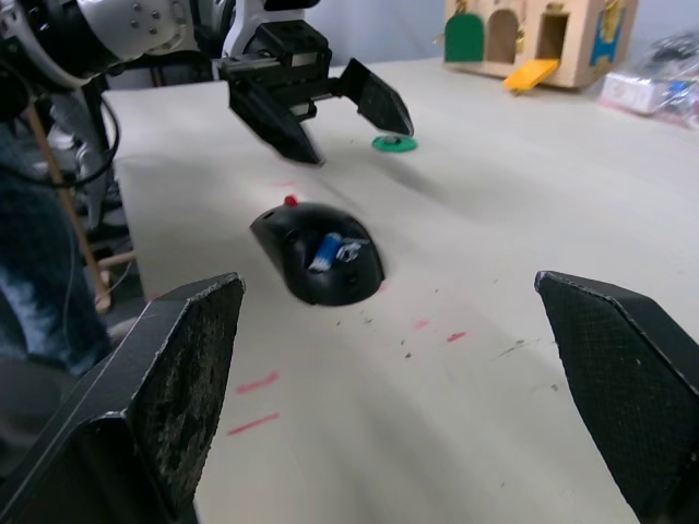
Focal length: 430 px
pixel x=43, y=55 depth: 29.1 centimetres
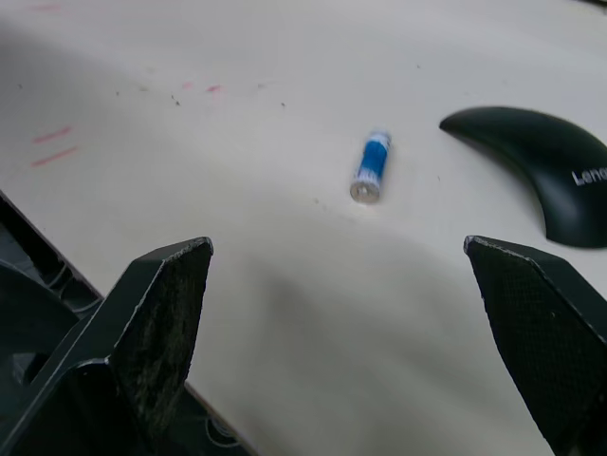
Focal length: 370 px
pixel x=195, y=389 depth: 11.4 centimetres
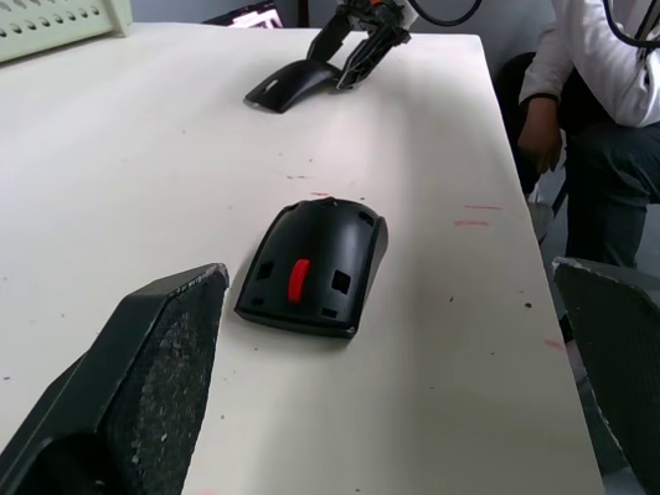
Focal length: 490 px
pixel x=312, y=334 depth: 22.2 centimetres
